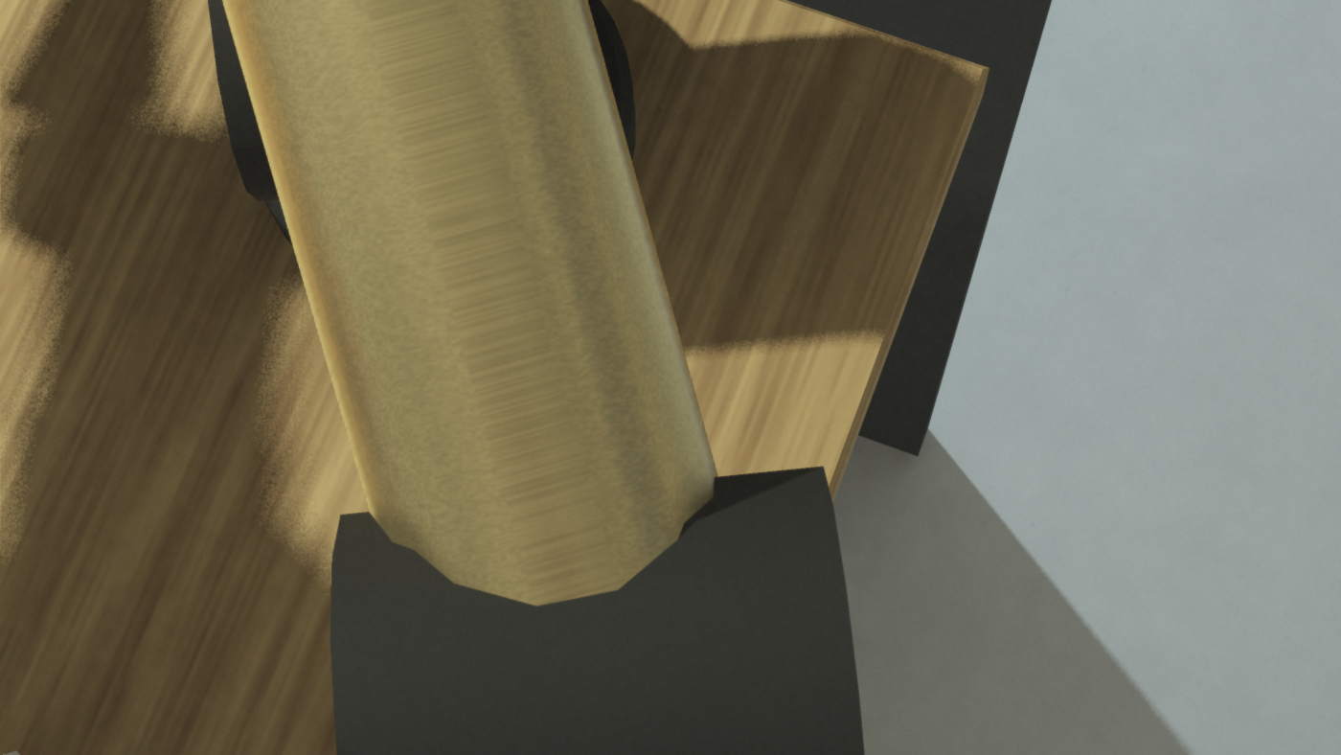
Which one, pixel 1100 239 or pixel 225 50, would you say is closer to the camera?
pixel 225 50

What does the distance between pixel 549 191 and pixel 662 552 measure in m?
0.082

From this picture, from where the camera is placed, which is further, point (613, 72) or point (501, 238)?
point (613, 72)

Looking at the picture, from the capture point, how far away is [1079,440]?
1.596 m

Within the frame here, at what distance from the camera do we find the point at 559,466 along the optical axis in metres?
0.532

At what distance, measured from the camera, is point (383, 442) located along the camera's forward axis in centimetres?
54.3

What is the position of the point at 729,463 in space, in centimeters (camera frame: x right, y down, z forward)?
(2.0, 2.9, 84.2)

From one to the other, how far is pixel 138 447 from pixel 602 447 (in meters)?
0.355

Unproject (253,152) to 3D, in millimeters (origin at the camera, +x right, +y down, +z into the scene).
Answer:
(-126, -68, 754)

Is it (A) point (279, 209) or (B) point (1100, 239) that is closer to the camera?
(A) point (279, 209)

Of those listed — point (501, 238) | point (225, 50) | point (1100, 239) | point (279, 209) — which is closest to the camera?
point (501, 238)

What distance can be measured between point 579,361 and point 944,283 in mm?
756

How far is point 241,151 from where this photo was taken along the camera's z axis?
753 mm

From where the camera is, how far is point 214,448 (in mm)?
848

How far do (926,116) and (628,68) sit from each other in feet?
0.355

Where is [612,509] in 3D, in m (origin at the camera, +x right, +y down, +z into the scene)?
(-0.012, 0.028, 0.535)

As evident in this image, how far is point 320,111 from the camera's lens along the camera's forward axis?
529 millimetres

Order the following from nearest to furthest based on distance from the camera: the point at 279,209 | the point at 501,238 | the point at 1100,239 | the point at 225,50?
the point at 501,238
the point at 225,50
the point at 279,209
the point at 1100,239

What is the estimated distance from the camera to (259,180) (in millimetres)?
767

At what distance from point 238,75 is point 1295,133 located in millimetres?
1064

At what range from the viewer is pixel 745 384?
0.850 meters

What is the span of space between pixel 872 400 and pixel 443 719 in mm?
1006

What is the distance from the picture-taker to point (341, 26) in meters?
0.524
